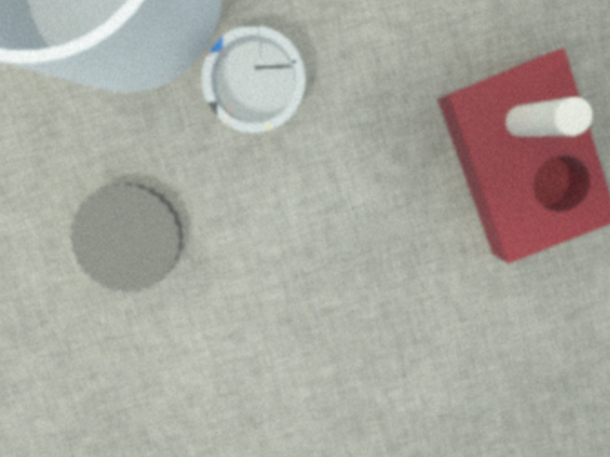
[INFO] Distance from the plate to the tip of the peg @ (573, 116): 51 mm
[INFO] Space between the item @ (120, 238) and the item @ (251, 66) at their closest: 45 mm
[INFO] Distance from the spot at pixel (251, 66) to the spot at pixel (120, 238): 97 mm
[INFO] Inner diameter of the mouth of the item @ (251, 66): 36 mm
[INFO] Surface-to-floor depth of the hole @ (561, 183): 21 mm
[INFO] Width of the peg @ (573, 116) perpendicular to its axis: 12 mm
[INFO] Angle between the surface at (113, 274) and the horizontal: 0 degrees
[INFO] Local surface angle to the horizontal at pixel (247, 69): 0 degrees
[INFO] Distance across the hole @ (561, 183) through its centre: 24 mm
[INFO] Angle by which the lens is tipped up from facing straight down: 8 degrees
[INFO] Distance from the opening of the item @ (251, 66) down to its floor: 15 mm
